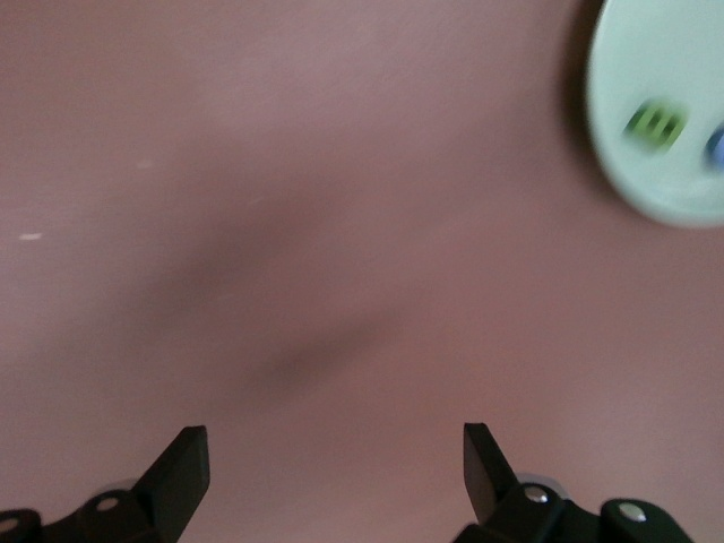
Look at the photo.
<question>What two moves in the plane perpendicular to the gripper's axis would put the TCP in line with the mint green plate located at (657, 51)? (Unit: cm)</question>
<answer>Right 19.1 cm and up 18.2 cm</answer>
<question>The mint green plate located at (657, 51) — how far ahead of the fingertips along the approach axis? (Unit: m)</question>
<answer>0.121 m</answer>
